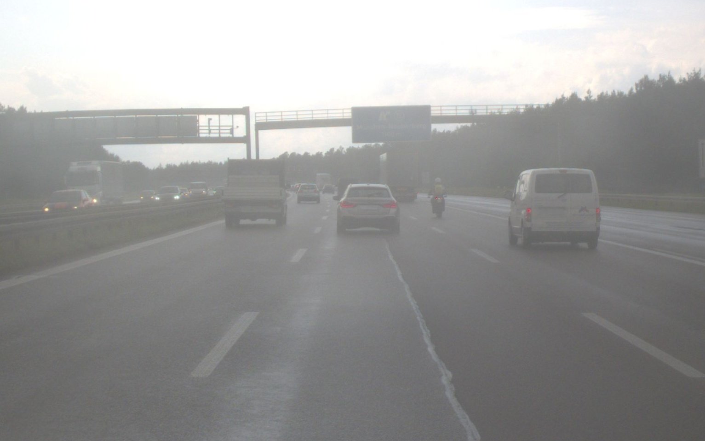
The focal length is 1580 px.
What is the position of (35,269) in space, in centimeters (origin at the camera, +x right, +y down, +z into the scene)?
(-551, 85, 2749)

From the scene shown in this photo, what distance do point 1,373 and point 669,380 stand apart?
17.3ft

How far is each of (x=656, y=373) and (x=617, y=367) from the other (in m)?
0.90

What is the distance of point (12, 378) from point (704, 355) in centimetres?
612

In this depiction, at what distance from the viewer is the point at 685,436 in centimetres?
969

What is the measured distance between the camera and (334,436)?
957 cm

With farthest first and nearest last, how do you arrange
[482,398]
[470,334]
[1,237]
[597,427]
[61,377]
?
[1,237] > [470,334] > [61,377] > [482,398] > [597,427]

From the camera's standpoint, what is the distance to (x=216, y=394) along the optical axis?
1136 cm

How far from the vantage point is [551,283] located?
111ft

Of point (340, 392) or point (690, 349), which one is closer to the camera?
point (340, 392)

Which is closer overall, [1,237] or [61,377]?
[61,377]

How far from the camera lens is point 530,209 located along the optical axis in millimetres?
34041

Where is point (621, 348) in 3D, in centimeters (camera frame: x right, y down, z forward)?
(249, 117, 1456)

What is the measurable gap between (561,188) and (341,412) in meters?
23.8

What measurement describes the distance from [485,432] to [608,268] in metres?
24.7

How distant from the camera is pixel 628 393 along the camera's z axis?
36.6 feet

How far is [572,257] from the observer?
111 ft

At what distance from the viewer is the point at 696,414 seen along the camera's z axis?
416 inches

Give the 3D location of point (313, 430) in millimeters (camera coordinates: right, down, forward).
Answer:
(-240, 1290, 9795)

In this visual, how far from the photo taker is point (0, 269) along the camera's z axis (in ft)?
83.9

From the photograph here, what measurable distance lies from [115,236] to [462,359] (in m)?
25.4

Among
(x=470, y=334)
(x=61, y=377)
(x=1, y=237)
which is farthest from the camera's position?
(x=1, y=237)

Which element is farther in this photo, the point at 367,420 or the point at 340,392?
the point at 340,392
